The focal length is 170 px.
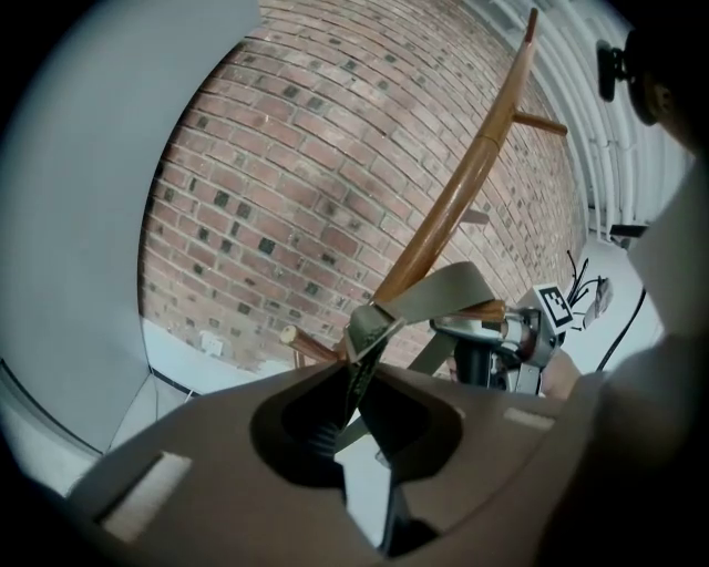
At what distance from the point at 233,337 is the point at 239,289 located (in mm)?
214

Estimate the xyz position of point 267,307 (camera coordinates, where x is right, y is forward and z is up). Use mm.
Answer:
(-276, 509, -83)

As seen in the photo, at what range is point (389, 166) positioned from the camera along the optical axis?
404 mm

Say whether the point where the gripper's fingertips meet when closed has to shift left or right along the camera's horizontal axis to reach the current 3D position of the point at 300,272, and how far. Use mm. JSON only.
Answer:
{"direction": "left", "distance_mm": 160}

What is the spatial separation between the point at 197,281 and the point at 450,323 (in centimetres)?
66.7

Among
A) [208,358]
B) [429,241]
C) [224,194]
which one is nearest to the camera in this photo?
[429,241]

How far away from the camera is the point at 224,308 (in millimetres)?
483

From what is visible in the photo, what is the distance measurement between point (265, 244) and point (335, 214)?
0.697 ft

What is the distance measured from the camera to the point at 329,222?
0.441 meters

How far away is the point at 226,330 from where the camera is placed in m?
0.516

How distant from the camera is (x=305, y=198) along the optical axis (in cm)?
40.6

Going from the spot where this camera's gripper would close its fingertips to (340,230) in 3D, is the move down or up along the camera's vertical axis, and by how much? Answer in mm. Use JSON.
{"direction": "up", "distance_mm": 197}

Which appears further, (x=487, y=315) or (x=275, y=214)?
(x=275, y=214)

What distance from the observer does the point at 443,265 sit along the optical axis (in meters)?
0.558

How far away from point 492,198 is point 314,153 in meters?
0.643

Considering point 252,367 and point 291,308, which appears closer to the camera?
point 291,308

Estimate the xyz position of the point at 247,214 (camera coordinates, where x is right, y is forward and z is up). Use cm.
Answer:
(-28.3, 39.2, 18.4)

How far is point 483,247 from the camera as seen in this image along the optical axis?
56.0 cm

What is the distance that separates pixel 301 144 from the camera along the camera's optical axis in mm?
347

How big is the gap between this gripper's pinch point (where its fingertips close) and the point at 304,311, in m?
0.462

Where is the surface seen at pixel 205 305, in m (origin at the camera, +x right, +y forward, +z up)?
(-0.505, 0.465, -0.080)

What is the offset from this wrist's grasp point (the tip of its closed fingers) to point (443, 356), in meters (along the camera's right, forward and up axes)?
(0.104, 0.070, -0.038)

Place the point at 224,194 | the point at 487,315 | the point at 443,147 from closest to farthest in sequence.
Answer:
1. the point at 487,315
2. the point at 224,194
3. the point at 443,147

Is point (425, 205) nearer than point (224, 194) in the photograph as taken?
No

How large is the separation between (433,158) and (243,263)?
25.61 inches

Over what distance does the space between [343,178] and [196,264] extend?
1.682 ft

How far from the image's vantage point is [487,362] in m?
0.160
